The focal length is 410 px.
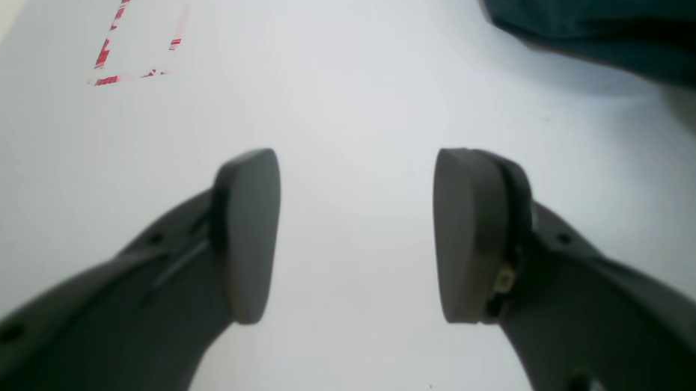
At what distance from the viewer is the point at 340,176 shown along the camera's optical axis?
0.829ft

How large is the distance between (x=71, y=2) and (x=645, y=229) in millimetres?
575

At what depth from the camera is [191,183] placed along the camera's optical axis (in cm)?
27.9

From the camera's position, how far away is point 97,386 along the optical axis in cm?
6.2

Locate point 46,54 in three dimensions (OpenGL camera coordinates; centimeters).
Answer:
(-30.1, 14.1, -41.9)

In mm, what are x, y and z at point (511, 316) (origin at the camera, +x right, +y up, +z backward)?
(36, -27, -88)

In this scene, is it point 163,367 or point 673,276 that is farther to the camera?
point 673,276

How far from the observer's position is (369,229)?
0.228 m

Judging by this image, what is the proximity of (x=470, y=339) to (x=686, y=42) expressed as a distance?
204 millimetres

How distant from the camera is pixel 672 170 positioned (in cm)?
19.8

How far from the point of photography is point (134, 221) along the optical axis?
0.900 ft

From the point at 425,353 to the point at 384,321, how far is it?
25 millimetres

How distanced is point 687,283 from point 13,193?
0.435 meters

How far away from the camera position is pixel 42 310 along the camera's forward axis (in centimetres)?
6.2

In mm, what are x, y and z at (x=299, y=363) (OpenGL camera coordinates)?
(-24, -84, -202)

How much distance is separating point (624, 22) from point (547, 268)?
223 millimetres

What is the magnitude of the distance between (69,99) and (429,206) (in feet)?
1.095

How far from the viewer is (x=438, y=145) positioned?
245 mm

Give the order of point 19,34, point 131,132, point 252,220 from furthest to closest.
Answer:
1. point 19,34
2. point 131,132
3. point 252,220

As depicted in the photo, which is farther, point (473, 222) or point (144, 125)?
point (144, 125)

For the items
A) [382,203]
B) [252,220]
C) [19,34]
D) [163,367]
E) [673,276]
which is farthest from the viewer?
[19,34]

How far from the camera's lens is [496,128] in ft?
0.789

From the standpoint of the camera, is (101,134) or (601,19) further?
(101,134)
